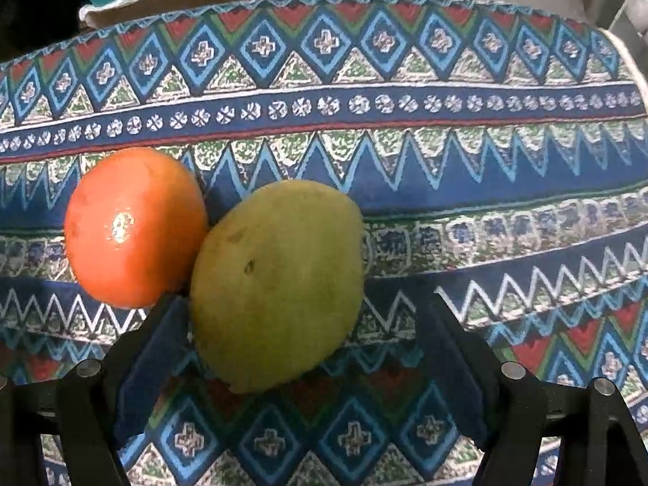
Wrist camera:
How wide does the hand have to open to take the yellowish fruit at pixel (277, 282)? Approximately 5.7 cm.
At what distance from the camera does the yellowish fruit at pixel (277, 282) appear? Approximately 9.9 cm.
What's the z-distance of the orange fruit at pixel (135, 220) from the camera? Approximately 11.4 cm.
